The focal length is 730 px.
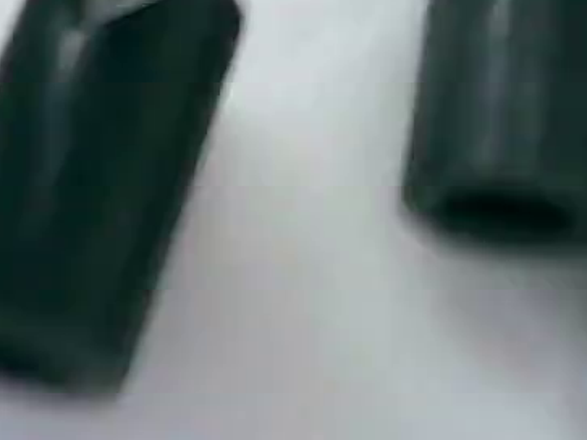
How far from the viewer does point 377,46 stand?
0.14 meters

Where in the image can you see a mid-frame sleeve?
[63,190]

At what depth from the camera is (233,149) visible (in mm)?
145

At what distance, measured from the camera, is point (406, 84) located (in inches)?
5.73

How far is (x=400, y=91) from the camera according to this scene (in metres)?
0.15

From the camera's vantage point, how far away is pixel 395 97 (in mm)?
146

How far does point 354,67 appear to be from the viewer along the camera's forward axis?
0.14m
